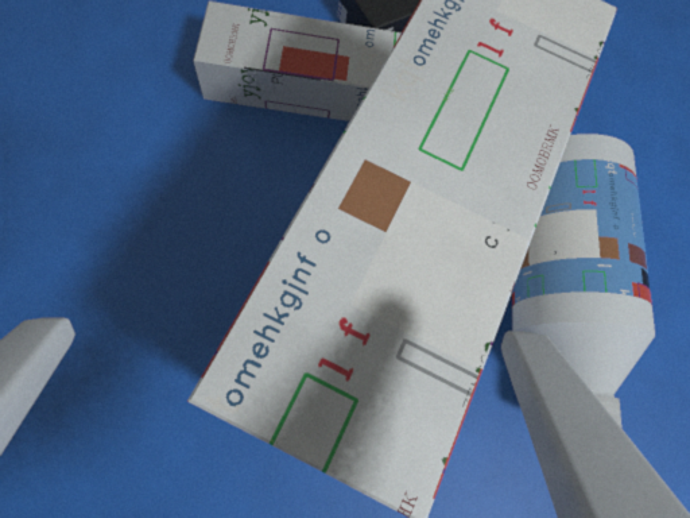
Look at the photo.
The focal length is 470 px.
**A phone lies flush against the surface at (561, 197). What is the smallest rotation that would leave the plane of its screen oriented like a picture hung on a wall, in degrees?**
50°

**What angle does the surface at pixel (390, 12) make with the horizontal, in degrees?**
1°

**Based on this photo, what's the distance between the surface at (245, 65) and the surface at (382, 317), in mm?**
201 millimetres

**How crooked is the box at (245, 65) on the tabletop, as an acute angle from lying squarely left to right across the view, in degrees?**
6°

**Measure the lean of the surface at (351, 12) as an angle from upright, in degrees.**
0°

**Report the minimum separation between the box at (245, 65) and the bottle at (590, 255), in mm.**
58 millimetres

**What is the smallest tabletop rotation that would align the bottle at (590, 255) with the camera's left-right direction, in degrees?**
85°

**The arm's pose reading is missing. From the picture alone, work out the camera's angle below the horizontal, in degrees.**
71°

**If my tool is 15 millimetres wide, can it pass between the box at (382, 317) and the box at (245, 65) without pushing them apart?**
no

